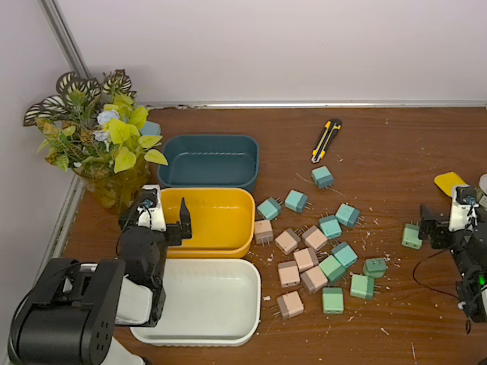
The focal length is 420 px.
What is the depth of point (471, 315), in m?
0.70
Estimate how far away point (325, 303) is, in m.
0.85
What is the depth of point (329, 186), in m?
1.04
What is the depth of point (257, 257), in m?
0.94
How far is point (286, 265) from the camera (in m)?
0.90
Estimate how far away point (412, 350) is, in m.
0.81
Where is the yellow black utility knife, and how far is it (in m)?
(331, 128), 1.156 m
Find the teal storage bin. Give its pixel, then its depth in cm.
(191, 160), 110.5 cm
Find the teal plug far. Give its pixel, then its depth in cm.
(323, 176), 104.4 cm
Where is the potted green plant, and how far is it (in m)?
(100, 132), 0.826 m
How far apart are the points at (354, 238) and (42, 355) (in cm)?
66.9
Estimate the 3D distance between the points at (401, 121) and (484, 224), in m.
0.51
